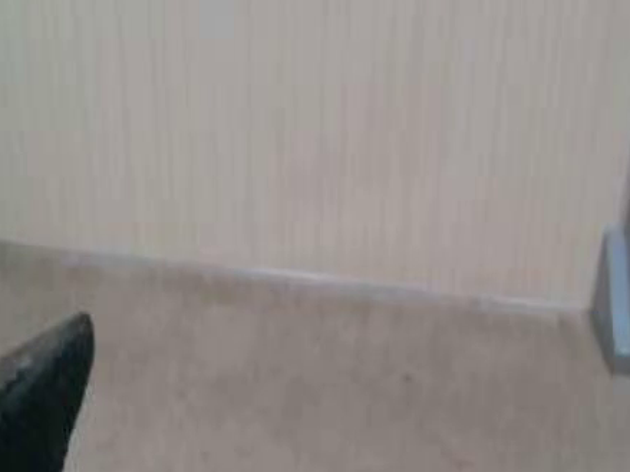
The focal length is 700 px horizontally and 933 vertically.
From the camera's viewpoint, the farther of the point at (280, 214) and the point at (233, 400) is the point at (280, 214).
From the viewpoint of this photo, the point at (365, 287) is 1148 mm away.
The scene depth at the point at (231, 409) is 884 mm.
